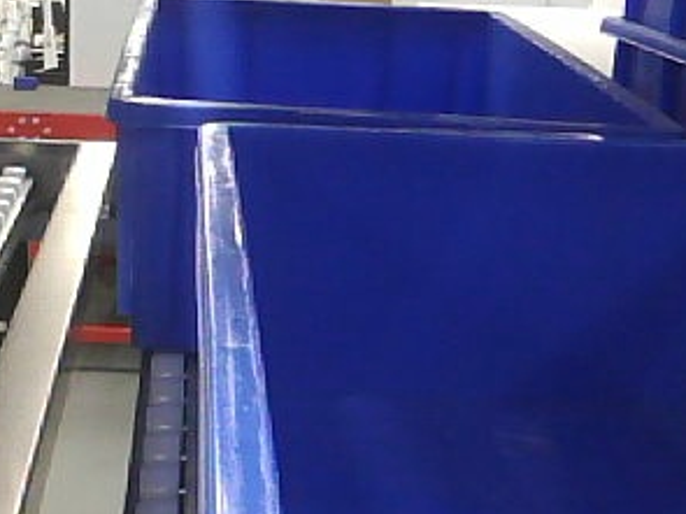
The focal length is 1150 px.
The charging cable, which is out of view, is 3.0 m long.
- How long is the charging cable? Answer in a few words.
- 3.0 m
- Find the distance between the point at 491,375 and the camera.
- It's roughly 28.5 inches from the lens.
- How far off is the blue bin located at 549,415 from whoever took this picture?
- The blue bin located at 549,415 sits about 28.1 inches away.
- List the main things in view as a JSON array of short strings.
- ["blue plastic bins", "row of grey rollers", "pale metal rail", "red frame parts"]
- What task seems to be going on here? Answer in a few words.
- Possibly moving or sorting bins
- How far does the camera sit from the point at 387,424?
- It's about 27.4 inches away.
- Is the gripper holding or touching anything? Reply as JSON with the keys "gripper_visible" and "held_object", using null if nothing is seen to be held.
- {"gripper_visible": false, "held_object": null}
